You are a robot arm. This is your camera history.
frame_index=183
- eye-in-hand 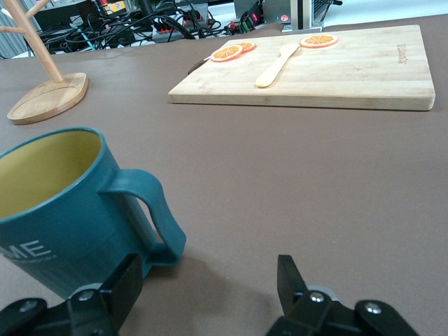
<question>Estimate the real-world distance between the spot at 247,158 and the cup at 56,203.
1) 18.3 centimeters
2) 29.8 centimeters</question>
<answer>1</answer>
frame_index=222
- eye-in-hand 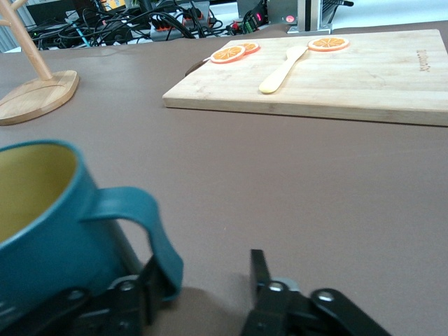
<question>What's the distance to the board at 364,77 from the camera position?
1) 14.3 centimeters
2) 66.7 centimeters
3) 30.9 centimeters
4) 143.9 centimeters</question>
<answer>3</answer>
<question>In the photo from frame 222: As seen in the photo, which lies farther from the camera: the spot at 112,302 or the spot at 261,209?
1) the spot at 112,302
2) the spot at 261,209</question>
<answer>2</answer>
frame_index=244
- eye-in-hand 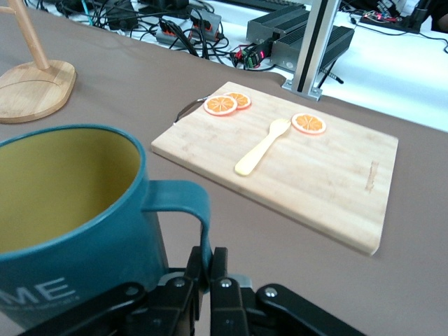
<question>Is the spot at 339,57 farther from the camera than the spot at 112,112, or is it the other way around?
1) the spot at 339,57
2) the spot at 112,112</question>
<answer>1</answer>
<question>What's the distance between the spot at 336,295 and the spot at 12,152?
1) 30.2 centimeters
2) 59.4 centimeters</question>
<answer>1</answer>
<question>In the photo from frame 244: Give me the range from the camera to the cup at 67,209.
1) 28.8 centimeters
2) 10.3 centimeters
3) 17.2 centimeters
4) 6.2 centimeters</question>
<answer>3</answer>
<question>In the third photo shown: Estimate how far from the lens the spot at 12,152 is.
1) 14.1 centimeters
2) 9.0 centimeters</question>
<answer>1</answer>
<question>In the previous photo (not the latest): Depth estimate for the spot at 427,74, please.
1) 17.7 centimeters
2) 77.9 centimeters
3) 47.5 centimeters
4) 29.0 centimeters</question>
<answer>4</answer>
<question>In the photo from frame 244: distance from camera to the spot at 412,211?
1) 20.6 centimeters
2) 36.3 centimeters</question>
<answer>2</answer>
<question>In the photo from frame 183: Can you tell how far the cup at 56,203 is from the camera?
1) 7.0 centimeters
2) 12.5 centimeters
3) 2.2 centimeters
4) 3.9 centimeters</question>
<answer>2</answer>
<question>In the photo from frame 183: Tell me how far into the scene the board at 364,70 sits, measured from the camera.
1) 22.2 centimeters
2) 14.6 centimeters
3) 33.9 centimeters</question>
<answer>3</answer>
